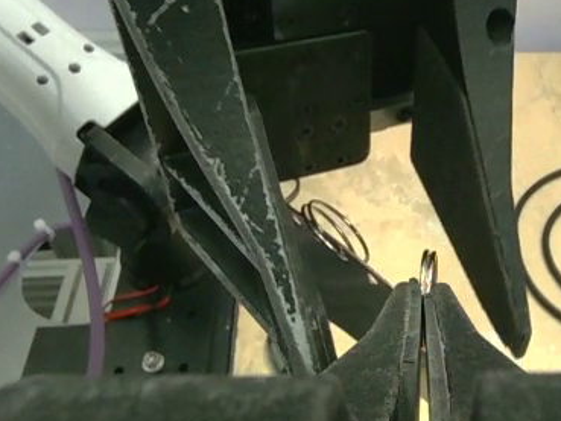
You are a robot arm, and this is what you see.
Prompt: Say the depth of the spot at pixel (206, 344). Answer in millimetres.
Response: 471

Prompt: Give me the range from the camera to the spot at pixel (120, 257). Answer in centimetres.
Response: 49.6

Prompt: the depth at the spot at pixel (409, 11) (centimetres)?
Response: 17.0

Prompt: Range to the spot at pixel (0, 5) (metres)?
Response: 0.409

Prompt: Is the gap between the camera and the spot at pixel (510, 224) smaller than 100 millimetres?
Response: No.

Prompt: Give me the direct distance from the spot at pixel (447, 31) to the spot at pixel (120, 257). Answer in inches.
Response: 15.1

